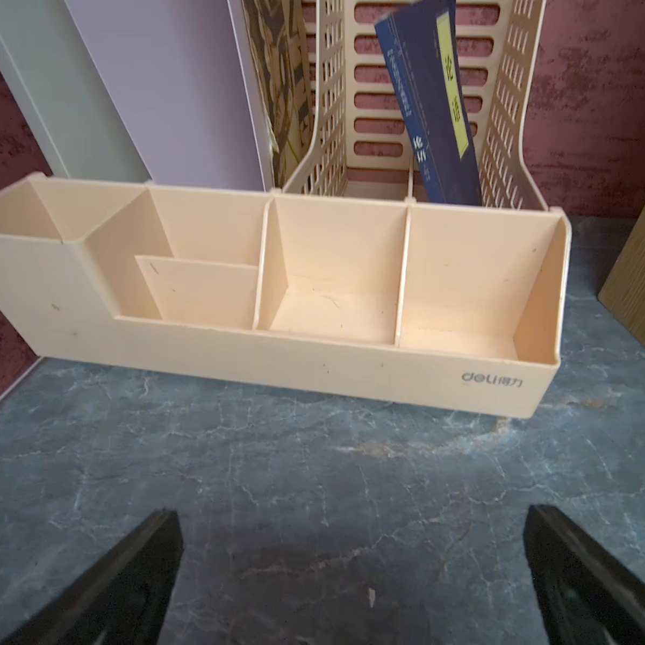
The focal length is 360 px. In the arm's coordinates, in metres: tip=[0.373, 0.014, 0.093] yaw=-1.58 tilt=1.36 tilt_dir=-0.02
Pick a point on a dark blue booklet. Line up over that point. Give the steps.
Dark blue booklet: pixel (423, 100)
Where the gripper would land: (350, 621)
Error right in the picture ~ 0.044 m
Error up in the picture ~ 0.215 m
Picture right, in the arm's axes = (cos(yaw), sin(yaw)) = (cos(-1.58), sin(-1.58)) = (-0.009, -1.000)
Picture up, in the arm's axes = (-sin(yaw), cos(yaw)) = (1.000, -0.009)
Move = error right * picture right + error up * picture up = 0.044 * (-0.009, -1.000) + 0.215 * (1.000, -0.009) = (0.215, -0.046) m
New position = tip + move = (0.373, 0.014) + (0.215, -0.046) = (0.588, -0.032) m
Length of the move = sqrt(0.215**2 + (-0.046)**2) = 0.220 m
Lined up before the move (within 0.02 m)? 0.220 >= 0.02, so no
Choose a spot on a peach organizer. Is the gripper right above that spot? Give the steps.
Peach organizer: pixel (232, 357)
Where the gripper would land: (350, 621)
Error right in the picture ~ -0.070 m
Error up in the picture ~ 0.111 m
Picture right, in the arm's axes = (cos(yaw), sin(yaw)) = (cos(-1.58), sin(-1.58)) = (-0.009, -1.000)
Picture up, in the arm's axes = (-sin(yaw), cos(yaw)) = (1.000, -0.009)
Move = error right * picture right + error up * picture up = -0.070 * (-0.009, -1.000) + 0.111 * (1.000, -0.009) = (0.112, 0.069) m
New position = tip + move = (0.373, 0.014) + (0.112, 0.069) = (0.485, 0.083) m
Length of the move = sqrt(0.112**2 + 0.069**2) = 0.132 m
Lined up (within 0.02 m)? 0.132 >= 0.02, so no
